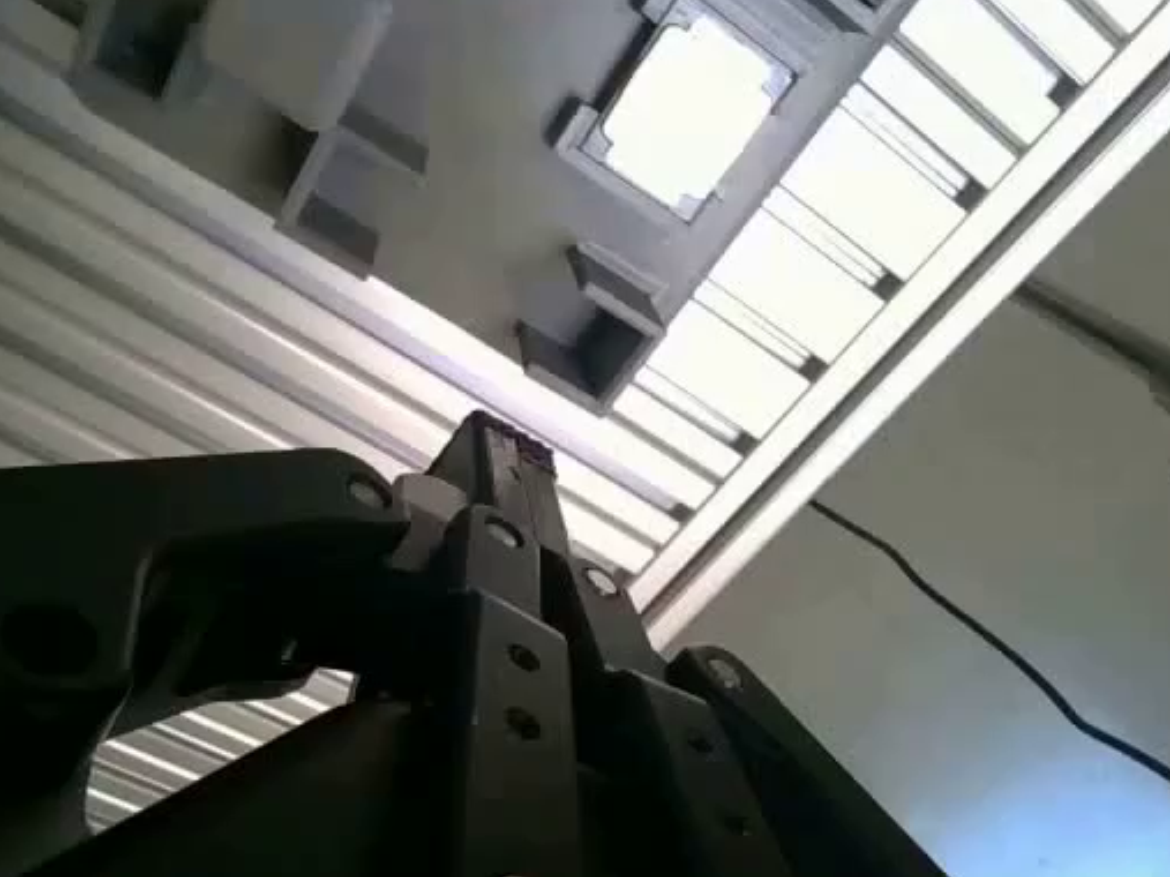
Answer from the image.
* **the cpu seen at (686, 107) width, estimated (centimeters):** 4.2
